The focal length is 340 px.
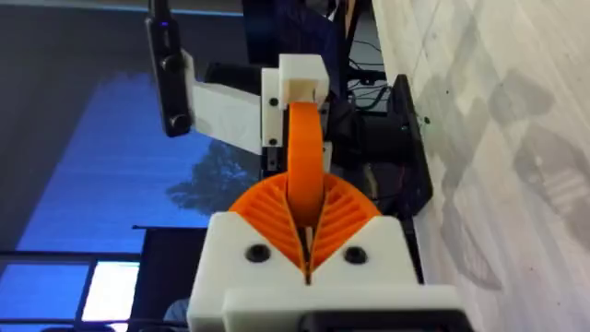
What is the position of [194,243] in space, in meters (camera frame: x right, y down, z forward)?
(-0.632, 0.504, 2.043)

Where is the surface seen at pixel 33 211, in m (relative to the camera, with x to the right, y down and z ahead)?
(-2.017, 0.386, 2.555)

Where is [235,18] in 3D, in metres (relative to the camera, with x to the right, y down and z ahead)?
(-0.729, -1.628, 3.858)

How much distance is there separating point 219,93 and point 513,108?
260 mm

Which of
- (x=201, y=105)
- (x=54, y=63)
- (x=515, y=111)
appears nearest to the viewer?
(x=515, y=111)

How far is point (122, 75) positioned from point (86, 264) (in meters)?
1.736

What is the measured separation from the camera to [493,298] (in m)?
0.274

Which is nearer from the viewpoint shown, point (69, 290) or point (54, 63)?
point (69, 290)

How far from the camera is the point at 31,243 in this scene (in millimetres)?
2455

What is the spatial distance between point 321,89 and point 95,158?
3056 millimetres

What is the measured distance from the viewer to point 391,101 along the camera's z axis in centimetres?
52.4

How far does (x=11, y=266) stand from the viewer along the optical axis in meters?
2.413

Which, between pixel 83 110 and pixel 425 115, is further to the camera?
pixel 83 110

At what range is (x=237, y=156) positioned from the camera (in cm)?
292.0

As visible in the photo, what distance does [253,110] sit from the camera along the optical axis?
1.066 feet

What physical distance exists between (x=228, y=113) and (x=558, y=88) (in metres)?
0.270

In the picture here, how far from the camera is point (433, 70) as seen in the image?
1.338 ft

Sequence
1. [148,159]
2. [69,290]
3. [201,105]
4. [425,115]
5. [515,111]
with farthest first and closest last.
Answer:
[148,159]
[69,290]
[425,115]
[201,105]
[515,111]

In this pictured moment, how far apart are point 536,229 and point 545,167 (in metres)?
0.043

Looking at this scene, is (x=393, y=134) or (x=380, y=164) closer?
(x=393, y=134)

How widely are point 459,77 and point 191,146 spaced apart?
2.803 meters

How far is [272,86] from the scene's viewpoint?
282mm

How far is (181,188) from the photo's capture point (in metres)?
2.747
